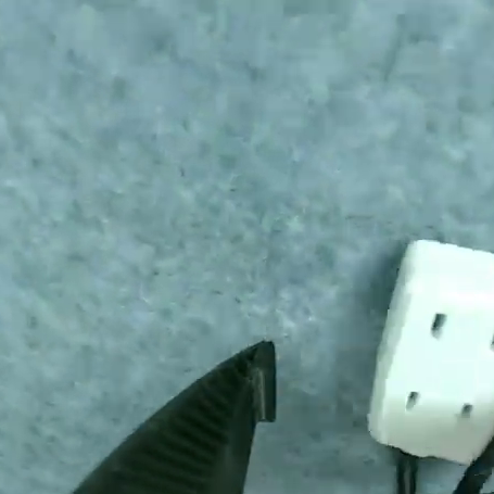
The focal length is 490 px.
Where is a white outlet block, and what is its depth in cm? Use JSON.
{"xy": [458, 349], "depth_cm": 9.9}
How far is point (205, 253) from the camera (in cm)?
12.2
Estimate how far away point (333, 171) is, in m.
0.108
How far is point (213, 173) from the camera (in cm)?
11.4
